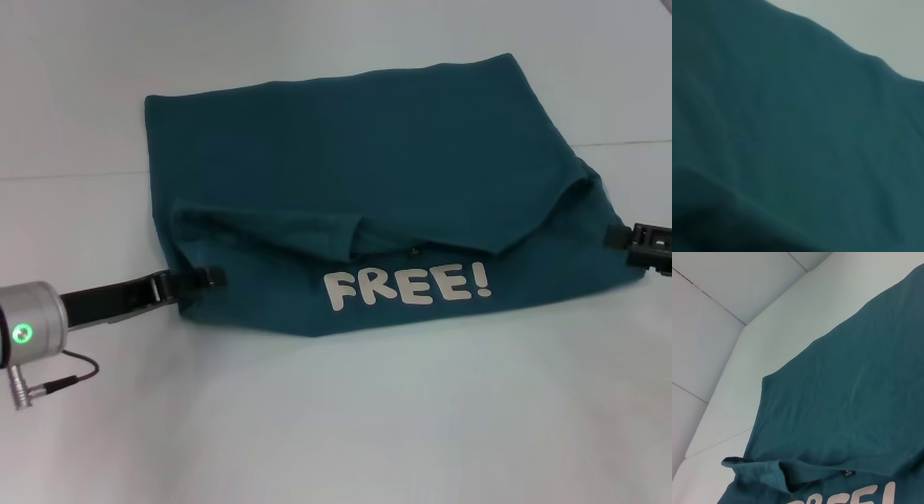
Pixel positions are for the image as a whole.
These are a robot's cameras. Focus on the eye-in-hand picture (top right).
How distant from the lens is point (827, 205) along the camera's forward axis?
16.41 inches

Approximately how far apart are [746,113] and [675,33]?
62mm

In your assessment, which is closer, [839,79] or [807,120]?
[807,120]

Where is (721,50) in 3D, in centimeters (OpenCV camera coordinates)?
(-4.7, -4.6, 45.2)

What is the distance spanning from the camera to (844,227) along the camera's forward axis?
414 millimetres

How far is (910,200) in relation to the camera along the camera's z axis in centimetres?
51.2

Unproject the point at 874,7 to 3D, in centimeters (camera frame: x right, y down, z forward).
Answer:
(8.0, -12.5, 80.1)

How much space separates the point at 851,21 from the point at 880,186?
0.256 metres

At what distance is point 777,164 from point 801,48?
167 millimetres

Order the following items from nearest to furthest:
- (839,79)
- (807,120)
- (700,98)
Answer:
(700,98) < (807,120) < (839,79)

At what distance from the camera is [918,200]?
0.523 meters

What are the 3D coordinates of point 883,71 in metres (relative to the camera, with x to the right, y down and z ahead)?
(0.075, -0.048, 0.659)

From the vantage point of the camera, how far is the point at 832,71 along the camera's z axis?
570 millimetres

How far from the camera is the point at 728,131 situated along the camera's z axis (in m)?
0.392

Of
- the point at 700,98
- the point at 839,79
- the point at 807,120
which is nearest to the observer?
the point at 700,98

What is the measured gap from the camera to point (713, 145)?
371mm

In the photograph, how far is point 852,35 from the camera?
680 millimetres

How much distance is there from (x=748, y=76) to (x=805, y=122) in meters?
0.048

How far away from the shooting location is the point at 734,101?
0.422 m

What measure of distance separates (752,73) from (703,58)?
0.046 meters

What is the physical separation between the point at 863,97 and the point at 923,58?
0.818ft

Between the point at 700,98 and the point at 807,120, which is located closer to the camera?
the point at 700,98

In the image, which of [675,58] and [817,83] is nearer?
[675,58]
